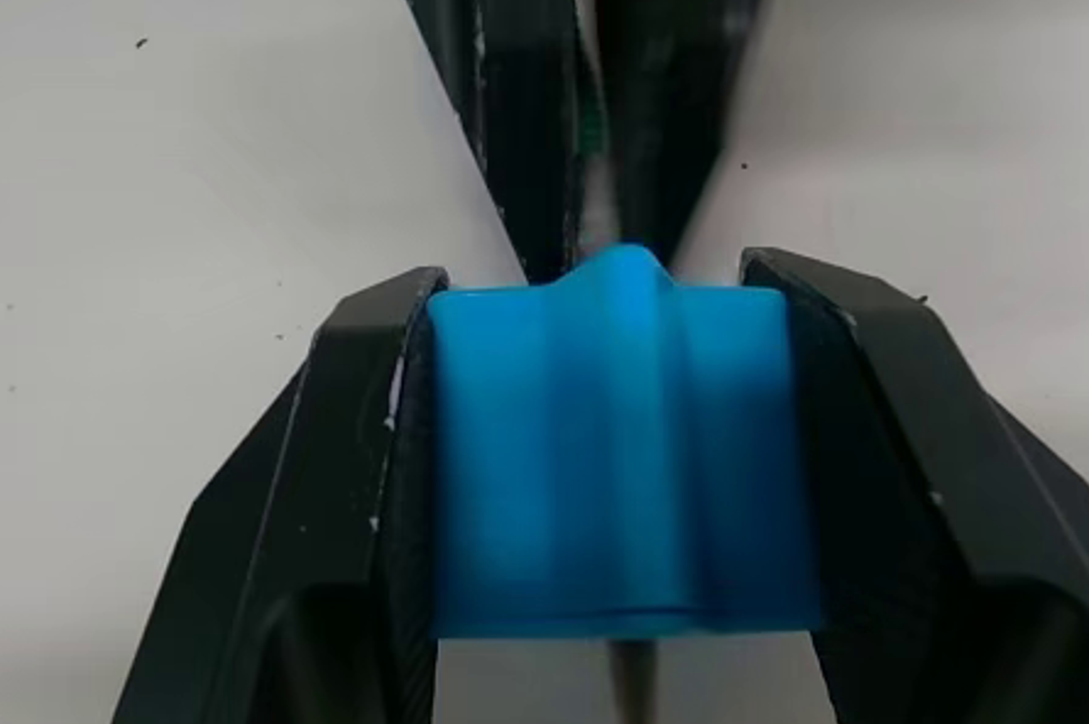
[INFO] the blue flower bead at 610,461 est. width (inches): 1.1
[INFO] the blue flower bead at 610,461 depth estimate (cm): 7.3
